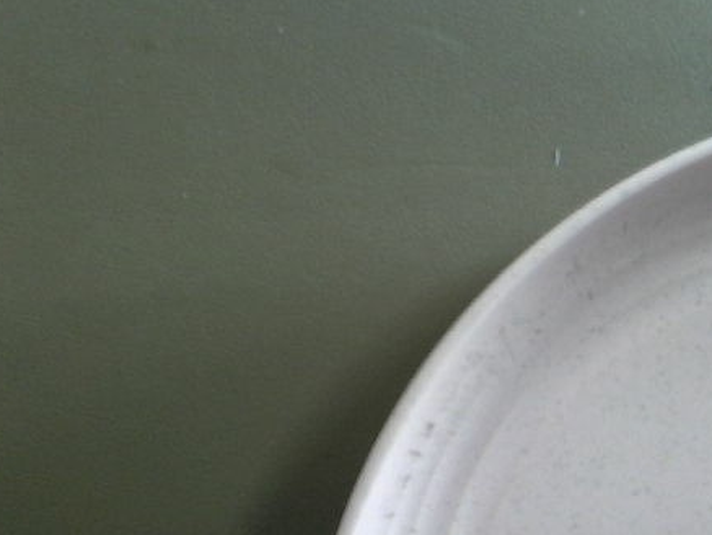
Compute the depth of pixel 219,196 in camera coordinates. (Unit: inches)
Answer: 6.3 inches.
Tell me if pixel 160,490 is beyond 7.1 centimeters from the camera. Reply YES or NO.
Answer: YES.
